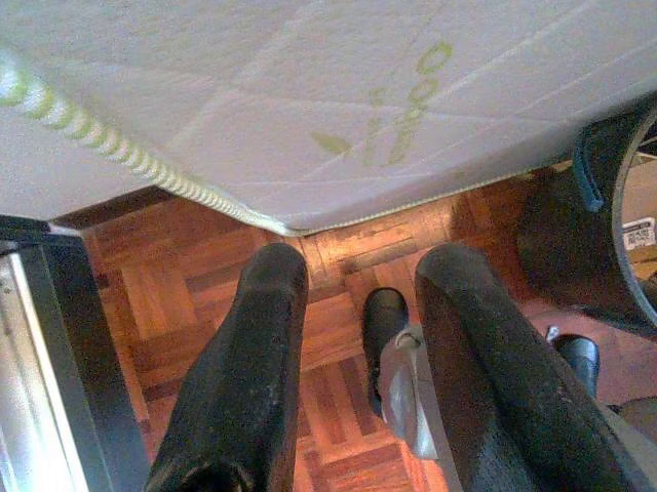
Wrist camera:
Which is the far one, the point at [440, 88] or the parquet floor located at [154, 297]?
the parquet floor located at [154, 297]

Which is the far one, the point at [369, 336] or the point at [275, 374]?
the point at [369, 336]

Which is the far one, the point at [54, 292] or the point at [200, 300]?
the point at [200, 300]

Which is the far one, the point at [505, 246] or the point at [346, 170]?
the point at [505, 246]

